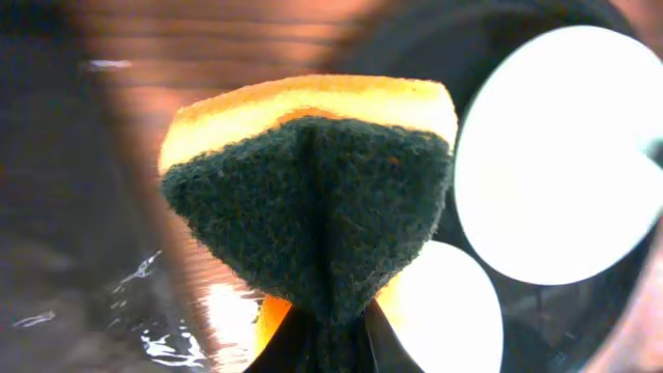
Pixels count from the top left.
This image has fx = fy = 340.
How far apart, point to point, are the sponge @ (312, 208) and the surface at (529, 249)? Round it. 27cm
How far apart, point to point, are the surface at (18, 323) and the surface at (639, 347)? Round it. 58cm
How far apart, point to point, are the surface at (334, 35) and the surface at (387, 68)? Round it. 4cm
